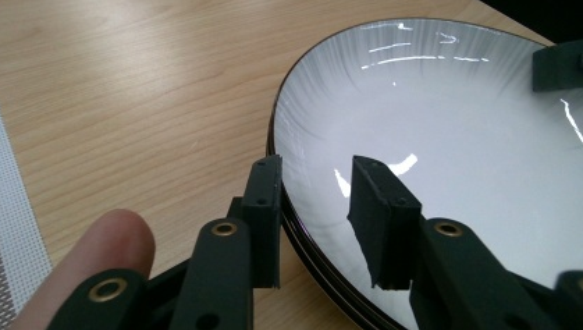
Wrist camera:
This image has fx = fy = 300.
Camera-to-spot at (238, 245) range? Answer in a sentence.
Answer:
The camera is 6.3 cm from the spot at (238, 245).
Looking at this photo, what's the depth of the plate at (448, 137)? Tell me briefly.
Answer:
18.3 cm, roughly.
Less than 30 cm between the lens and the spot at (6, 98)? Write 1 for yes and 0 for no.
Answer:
1
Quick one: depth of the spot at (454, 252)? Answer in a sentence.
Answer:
Its depth is about 6.0 cm.
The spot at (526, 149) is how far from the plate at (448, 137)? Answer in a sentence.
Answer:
That's roughly 4.2 cm.
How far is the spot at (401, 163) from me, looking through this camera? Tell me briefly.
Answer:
Around 17.2 cm.
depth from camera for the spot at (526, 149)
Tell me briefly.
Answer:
17.2 cm or so.
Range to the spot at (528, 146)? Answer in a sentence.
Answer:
It's about 17.2 cm away.
